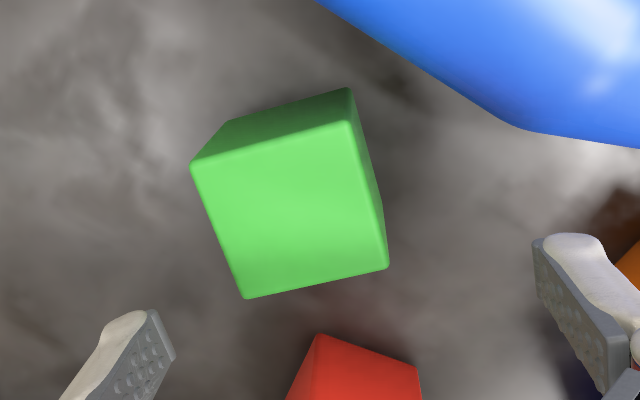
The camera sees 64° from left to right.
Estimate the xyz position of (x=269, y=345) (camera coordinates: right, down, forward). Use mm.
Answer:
(-21, 59, 208)

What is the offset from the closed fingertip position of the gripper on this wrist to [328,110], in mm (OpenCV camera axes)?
(-3, -49, 12)

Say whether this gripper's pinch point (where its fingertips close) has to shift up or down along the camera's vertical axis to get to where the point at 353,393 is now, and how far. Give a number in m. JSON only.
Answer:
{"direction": "down", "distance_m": 0.043}

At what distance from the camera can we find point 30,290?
20.4cm

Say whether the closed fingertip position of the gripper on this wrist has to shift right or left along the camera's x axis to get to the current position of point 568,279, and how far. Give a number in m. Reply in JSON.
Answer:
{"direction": "right", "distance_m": 0.044}

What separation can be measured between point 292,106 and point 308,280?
54 mm

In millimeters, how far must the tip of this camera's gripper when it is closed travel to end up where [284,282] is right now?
22

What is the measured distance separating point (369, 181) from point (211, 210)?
0.142 feet

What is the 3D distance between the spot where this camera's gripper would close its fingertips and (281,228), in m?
0.03

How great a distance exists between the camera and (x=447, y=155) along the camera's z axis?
172 millimetres

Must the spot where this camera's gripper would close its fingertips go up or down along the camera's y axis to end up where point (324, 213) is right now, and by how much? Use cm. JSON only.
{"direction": "up", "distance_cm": 2.1}

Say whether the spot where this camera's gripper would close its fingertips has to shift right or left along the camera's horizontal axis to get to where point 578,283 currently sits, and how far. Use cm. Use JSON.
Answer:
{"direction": "right", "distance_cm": 4.4}

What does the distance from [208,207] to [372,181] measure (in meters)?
0.05

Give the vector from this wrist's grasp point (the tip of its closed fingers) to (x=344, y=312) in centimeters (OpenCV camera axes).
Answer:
(0.4, 1.9, 7.2)

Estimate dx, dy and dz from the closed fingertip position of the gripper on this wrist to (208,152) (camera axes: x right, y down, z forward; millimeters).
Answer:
(-35, -37, 8)

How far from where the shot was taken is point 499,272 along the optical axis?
18.8 cm

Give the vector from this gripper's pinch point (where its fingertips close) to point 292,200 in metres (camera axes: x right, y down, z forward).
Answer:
(-0.012, -0.024, 0.006)

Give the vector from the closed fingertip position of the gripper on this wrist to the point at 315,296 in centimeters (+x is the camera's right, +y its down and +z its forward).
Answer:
(-0.7, 1.3, 7.0)

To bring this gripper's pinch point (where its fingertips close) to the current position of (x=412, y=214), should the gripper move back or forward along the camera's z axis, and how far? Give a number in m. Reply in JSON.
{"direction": "forward", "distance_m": 0.054}

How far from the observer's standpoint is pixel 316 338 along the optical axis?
20.0 centimetres
